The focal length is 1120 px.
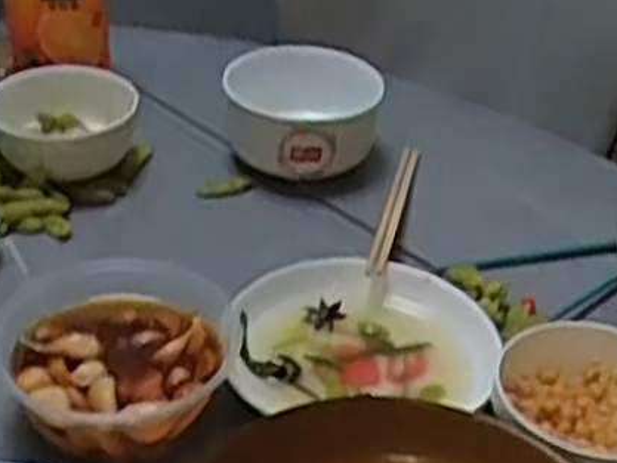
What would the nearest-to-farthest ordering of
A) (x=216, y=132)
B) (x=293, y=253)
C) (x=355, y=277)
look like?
(x=355, y=277)
(x=293, y=253)
(x=216, y=132)

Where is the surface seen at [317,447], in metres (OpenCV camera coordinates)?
(0.005, 0.120, 0.619)

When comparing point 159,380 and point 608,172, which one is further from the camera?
point 608,172

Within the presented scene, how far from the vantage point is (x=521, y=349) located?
0.694 metres

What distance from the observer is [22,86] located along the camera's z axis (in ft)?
3.008

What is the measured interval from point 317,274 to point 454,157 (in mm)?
275

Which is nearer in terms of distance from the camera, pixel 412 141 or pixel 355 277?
pixel 355 277

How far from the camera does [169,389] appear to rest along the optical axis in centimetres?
65.5

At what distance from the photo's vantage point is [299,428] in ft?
2.032

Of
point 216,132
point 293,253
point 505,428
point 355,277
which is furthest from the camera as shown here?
point 216,132

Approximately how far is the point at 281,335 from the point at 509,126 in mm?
344

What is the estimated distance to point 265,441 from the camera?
2.028 ft

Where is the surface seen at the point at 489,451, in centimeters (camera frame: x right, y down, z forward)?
(9.8, 11.9, 60.3)

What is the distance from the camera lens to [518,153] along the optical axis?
38.67 inches

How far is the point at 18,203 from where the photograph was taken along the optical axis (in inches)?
34.20

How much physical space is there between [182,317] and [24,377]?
0.108 meters

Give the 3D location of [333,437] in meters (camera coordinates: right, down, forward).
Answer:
(0.014, 0.115, 0.621)

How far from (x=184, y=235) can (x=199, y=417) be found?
0.284 m

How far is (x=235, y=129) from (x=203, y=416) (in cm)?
32.4

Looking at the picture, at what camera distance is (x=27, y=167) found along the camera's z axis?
899 millimetres

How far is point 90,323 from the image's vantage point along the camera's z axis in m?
0.702

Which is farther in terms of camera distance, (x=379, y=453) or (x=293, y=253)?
(x=293, y=253)

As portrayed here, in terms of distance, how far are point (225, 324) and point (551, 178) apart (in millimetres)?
398
